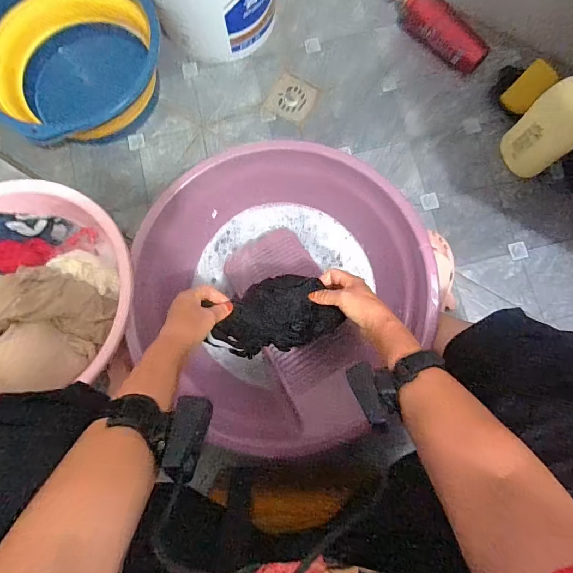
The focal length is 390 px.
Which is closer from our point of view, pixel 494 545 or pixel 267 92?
pixel 494 545

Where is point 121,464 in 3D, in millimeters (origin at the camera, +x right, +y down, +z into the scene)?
(-135, 143, 348)

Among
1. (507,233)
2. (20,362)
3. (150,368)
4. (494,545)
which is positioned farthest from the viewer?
(507,233)

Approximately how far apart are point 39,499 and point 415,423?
318 millimetres

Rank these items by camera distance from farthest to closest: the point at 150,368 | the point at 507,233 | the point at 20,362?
the point at 507,233
the point at 20,362
the point at 150,368

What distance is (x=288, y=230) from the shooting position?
0.77 meters

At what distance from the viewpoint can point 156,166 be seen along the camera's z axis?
82.7cm

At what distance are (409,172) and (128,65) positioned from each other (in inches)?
28.42

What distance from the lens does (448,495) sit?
34.3 cm

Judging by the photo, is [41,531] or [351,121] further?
[351,121]

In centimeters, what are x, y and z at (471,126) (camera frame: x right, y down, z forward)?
(40.7, -35.6, 82.0)

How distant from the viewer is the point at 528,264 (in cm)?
78.8

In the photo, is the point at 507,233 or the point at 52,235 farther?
the point at 507,233

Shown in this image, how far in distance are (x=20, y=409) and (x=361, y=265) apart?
564mm

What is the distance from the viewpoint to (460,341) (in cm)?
53.6

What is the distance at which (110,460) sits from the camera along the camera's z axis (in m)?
0.35

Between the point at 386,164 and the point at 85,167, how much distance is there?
25.10 inches

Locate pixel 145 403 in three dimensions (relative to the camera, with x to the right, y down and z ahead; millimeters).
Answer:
(-133, 107, 393)

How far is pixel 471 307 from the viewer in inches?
30.82

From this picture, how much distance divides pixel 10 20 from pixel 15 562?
3.087 feet

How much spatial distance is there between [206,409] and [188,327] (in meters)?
0.11

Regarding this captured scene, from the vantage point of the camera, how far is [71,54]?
849 mm

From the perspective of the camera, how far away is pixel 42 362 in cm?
60.2
